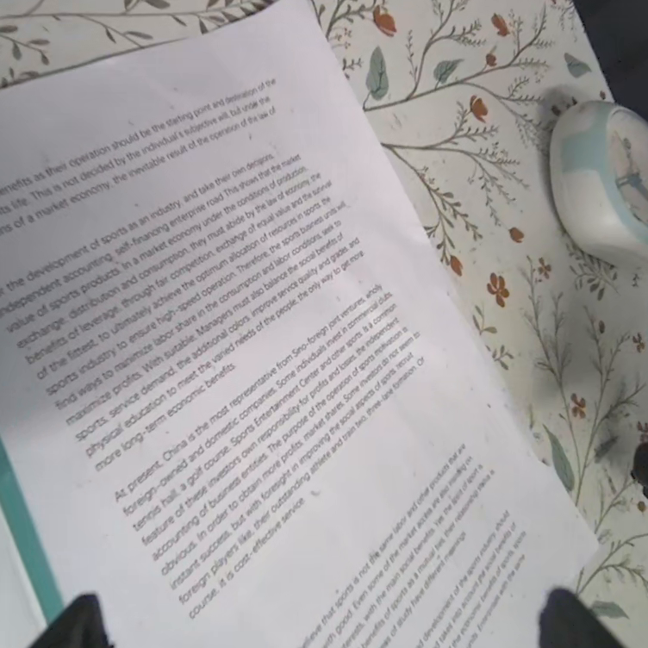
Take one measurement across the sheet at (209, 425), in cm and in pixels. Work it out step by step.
Real size ≈ 19.5 cm
Edges: (36, 519), (447, 299)
Size in the image = sqrt((447 - 36)^2 + (519 - 299)^2) = 466 px
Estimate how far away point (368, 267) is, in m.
0.27
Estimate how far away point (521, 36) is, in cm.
39.2
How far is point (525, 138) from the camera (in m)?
0.36
